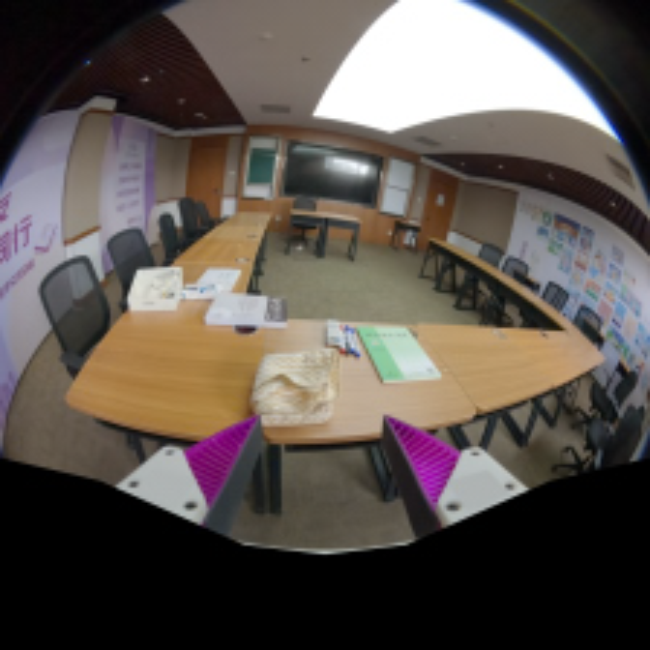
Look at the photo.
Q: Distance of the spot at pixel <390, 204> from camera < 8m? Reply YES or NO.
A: YES
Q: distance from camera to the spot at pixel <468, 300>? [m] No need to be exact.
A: approx. 3.8m
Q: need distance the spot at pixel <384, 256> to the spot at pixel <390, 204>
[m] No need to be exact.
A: approx. 1.7m
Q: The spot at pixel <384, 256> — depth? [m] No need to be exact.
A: approx. 5.3m
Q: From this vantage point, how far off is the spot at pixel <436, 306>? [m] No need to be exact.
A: approx. 3.3m
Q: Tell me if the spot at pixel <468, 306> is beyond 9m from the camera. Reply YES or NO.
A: NO
